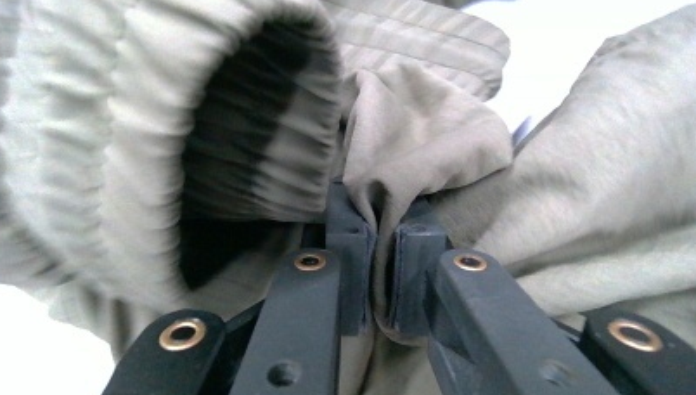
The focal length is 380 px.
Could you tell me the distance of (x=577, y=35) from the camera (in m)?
0.199

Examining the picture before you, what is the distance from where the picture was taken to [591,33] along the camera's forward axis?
0.199 m

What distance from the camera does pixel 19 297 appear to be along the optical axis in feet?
0.564

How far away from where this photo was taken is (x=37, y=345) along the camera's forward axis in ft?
0.523

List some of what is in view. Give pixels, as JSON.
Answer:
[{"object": "cloth", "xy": [425, 137]}]
